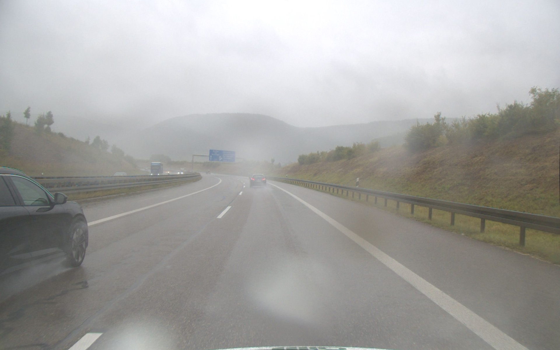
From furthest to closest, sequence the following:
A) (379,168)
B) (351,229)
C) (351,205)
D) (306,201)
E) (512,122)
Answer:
(379,168), (512,122), (306,201), (351,205), (351,229)

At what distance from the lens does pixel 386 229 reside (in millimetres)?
13337

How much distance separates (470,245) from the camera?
10.2 meters

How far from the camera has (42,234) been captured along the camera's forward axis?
6196 millimetres

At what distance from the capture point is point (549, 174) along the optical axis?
62.3 feet

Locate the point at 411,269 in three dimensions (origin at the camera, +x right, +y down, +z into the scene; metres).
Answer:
(2.08, 1.52, 7.73)

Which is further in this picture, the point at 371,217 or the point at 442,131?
the point at 442,131

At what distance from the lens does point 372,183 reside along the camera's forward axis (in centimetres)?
4123

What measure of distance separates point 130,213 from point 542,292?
50.2 ft

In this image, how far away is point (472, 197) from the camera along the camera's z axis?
22.2 meters

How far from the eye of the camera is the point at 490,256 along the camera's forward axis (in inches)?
353

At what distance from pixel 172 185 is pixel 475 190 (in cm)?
4000

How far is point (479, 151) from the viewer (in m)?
29.6

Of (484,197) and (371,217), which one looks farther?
(484,197)

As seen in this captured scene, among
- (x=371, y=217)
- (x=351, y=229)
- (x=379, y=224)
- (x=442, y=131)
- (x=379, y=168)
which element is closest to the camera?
(x=351, y=229)

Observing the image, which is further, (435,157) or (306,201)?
(435,157)

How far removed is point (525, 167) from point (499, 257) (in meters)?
14.5

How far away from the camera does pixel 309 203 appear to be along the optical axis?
2460cm

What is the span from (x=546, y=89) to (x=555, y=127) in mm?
2259

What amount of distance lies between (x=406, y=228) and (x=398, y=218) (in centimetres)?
334

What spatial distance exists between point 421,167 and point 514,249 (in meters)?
25.8

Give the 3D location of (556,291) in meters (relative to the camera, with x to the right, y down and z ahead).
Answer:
(3.68, 1.53, 6.36)

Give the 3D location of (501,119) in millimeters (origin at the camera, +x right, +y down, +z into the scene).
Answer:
(13093, -3032, 28380)
